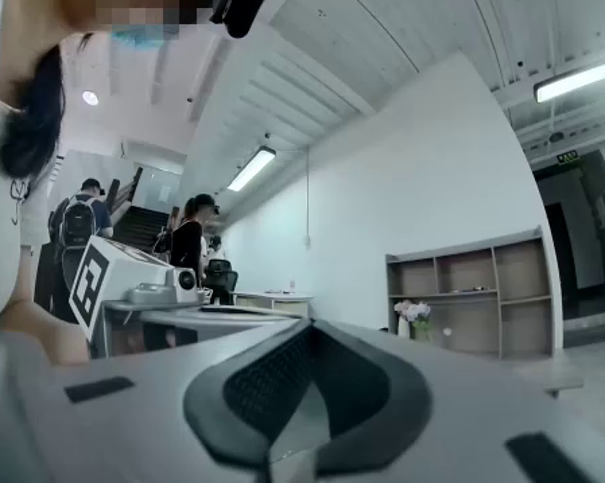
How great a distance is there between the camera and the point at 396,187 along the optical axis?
1.394m

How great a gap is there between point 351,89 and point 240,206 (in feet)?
10.757

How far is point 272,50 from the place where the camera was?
1.223 meters

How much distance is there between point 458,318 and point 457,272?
0.261 meters

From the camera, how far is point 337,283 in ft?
5.738

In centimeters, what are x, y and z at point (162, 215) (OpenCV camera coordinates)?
(-331.4, -54.6, 436.3)

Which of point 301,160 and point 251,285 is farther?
point 251,285

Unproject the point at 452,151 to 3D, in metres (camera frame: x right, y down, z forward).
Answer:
(0.986, -0.590, 1.062)

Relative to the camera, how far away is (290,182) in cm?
269.7

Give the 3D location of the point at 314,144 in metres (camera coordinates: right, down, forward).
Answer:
(0.137, -1.221, 2.394)

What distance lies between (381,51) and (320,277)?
2.104 metres

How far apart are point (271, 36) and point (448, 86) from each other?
138.0cm

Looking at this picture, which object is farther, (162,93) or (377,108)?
(162,93)

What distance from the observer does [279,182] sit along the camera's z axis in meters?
2.949

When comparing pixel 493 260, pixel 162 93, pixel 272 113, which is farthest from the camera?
pixel 162 93

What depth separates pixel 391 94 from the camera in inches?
59.70

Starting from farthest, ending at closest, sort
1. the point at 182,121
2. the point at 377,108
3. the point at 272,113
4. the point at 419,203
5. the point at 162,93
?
1. the point at 182,121
2. the point at 162,93
3. the point at 272,113
4. the point at 377,108
5. the point at 419,203

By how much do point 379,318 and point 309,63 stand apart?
203.6 cm

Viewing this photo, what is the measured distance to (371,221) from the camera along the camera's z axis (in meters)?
1.558

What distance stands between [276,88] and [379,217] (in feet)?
5.162

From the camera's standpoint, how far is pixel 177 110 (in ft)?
9.226

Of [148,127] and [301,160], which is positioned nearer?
[301,160]

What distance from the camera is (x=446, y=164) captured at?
1094mm
